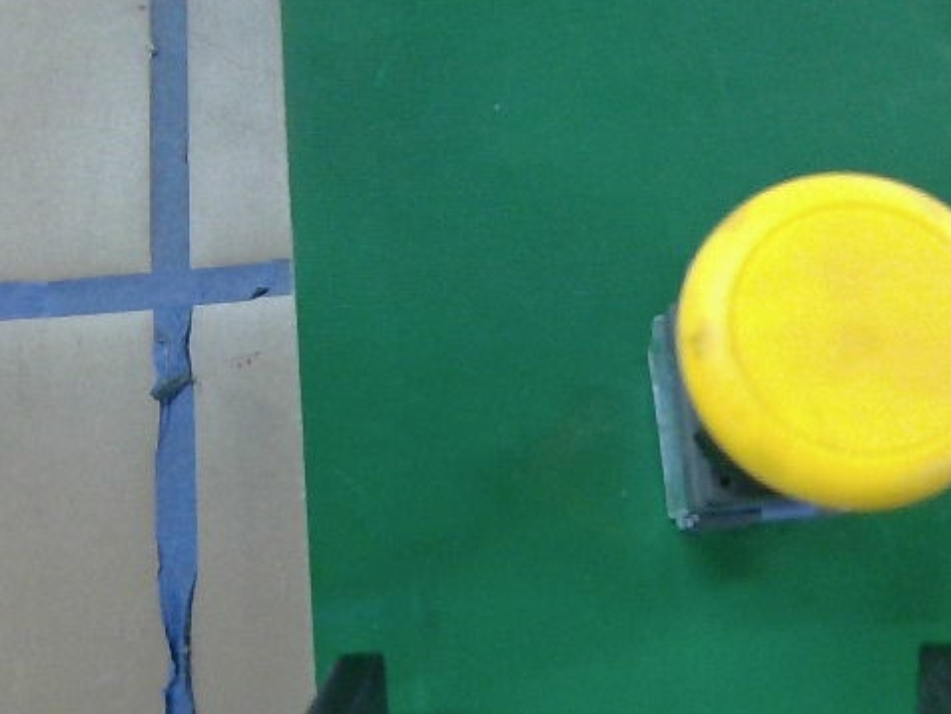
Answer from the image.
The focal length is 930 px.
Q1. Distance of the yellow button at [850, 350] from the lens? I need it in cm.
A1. 12.3 centimeters

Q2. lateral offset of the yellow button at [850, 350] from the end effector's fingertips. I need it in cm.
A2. right: 2.4 centimeters

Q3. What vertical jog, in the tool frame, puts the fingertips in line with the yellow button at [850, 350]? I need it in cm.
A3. up: 6.0 centimeters

